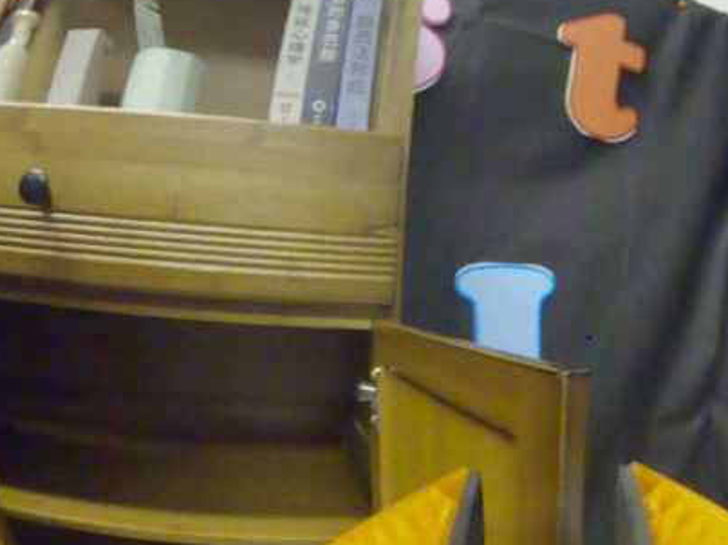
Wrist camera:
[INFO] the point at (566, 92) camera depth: 105 cm.
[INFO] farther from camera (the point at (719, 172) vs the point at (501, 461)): The point at (719, 172).
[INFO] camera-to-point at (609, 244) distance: 99 cm.
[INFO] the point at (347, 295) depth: 47 cm.
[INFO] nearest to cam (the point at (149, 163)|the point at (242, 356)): The point at (149, 163).
